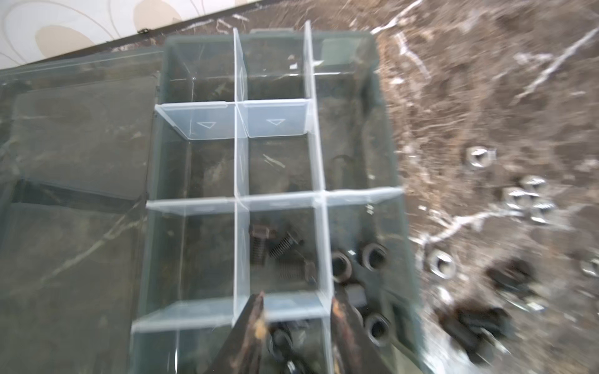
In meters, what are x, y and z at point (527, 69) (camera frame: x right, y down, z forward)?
(0.281, -0.132, 0.255)

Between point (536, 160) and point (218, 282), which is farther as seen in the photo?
point (536, 160)

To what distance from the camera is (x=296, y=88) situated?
23.5 cm

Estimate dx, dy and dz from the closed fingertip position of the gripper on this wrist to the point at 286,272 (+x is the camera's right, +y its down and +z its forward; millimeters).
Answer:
(-10, 24, 96)

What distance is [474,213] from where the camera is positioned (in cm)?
21.2

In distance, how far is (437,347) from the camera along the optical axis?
0.18 metres

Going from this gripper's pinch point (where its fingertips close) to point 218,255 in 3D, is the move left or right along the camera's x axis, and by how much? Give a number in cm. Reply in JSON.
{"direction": "left", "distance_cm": 7.3}

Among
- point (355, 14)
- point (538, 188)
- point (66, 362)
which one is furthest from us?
point (355, 14)

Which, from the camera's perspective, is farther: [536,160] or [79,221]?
[536,160]

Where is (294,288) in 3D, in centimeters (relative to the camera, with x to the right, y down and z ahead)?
(-0.3, 8.7, 18.9)

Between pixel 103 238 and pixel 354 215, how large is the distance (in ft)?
0.78

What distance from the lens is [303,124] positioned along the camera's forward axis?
201 mm

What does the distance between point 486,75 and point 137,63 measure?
40.6 centimetres

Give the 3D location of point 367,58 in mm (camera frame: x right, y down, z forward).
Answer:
(70, -118, 208)

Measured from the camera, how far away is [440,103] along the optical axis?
241mm

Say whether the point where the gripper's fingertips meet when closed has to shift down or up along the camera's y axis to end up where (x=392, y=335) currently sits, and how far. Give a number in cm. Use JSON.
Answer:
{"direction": "down", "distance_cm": 6.6}

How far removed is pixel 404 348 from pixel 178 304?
18.2cm

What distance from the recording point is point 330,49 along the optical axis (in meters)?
0.21

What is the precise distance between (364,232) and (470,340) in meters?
0.12

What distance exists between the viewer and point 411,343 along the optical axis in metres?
0.15

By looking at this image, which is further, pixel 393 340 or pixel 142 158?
pixel 142 158

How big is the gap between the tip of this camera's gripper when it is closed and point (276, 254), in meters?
0.10

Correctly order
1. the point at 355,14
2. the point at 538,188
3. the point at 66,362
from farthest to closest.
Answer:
1. the point at 355,14
2. the point at 538,188
3. the point at 66,362

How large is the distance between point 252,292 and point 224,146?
135mm

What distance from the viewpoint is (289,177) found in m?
0.21

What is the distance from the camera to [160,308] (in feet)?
0.53

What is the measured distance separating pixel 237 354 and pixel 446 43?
1.170 ft
